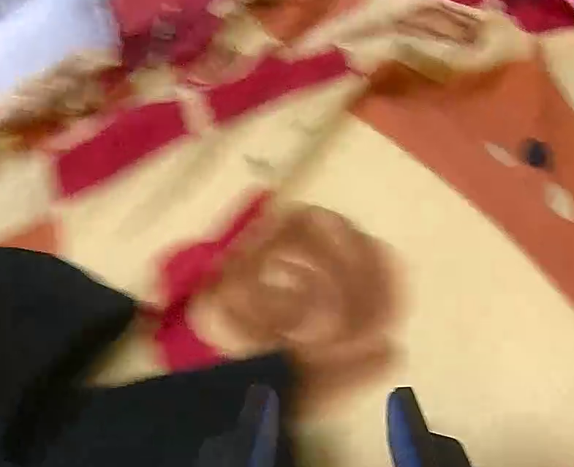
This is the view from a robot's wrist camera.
deeper object, the surface at (110, 184) vs the surface at (470, 393) - The surface at (110, 184)
est. distance the surface at (169, 386) to the surface at (470, 393) - 5.1 in
the surface at (169, 386) z-depth - 7.4 in
sensor-to-surface at (541, 83) distance - 15.0 in
further back: the surface at (267, 317) or the surface at (213, 450) - The surface at (267, 317)
estimated depth of the surface at (61, 347) - 8.4 in
